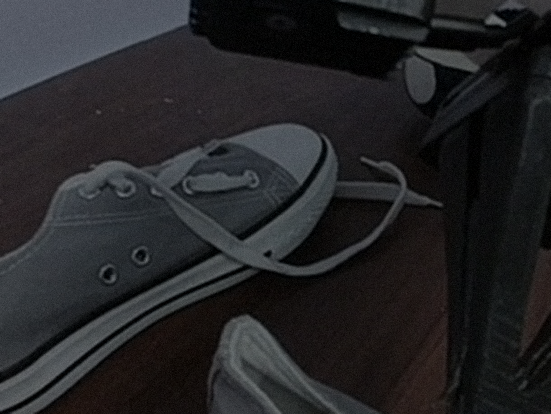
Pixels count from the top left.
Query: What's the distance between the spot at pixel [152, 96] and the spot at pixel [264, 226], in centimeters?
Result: It comes to 24.5 cm.
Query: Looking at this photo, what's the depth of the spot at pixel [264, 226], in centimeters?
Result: The spot at pixel [264, 226] sits about 29.9 cm away.
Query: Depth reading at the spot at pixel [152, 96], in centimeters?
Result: It's 50.0 cm away.
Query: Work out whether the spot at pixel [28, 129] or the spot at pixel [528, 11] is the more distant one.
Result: The spot at pixel [28, 129] is more distant.
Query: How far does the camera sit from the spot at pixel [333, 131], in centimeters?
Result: It's about 44.9 cm away.
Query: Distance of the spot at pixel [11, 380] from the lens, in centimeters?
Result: Approximately 21.8 cm.
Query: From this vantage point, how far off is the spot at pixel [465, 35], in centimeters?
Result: The depth is 13.8 cm.
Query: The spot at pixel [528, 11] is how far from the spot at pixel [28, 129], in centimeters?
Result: It comes to 40.1 cm.
